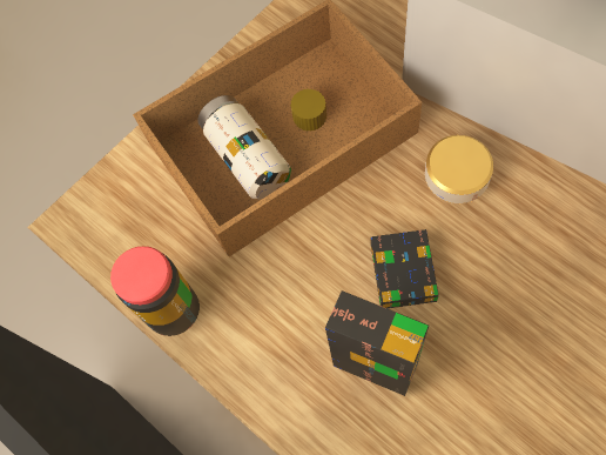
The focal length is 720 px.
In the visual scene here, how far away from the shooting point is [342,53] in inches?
40.08

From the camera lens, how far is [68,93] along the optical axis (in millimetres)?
1800

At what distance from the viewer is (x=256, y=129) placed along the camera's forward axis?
919 millimetres

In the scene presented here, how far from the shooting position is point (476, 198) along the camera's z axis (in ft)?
2.99

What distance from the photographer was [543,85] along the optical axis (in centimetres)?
82.0

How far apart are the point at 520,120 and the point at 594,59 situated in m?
0.17

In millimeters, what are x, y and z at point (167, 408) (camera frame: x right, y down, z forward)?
(-274, 367, 1485)

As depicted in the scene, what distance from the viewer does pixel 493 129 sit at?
95.4 centimetres

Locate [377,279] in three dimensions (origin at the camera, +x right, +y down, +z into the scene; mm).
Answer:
(89, 62, 860)

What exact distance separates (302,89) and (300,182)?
0.19 metres

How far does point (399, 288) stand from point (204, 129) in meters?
0.32

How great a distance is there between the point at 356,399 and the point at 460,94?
40.9 cm

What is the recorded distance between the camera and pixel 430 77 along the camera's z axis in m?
0.94

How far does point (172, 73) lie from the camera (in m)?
1.80

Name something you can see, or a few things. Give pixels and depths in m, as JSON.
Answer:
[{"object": "jar", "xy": [243, 147], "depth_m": 0.901}, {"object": "box", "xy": [375, 342], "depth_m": 0.677}, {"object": "can", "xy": [458, 168], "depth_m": 0.899}]
